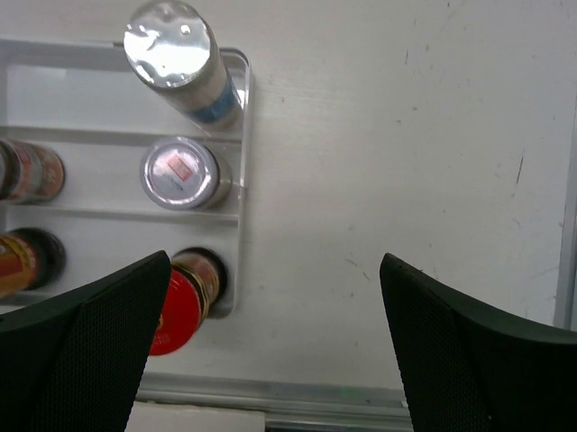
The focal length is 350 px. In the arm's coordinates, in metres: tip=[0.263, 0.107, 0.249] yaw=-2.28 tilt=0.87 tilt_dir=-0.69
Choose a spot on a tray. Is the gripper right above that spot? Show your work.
Tray: pixel (73, 98)
Where the gripper would land: (288, 231)
Offset right in the picture ≈ -0.232 m
Offset up in the picture ≈ 0.141 m
Picture right, in the arm's axes = (cos(yaw), sin(yaw)) = (cos(-2.28), sin(-2.28)) = (-0.651, -0.759)
Picture up, in the arm's axes = (-sin(yaw), cos(yaw)) = (0.759, -0.651)
Move = offset right · picture right + offset up · picture up = -0.232 · (-0.651, -0.759) + 0.141 · (0.759, -0.651) = (0.258, 0.084) m
New position = tip + move = (0.263, 0.107) + (0.258, 0.084) = (0.521, 0.191) m
Distance to move = √(0.258² + 0.084²) = 0.271 m
Lined up (within 0.02 m)? 0.271 ≥ 0.02, so no
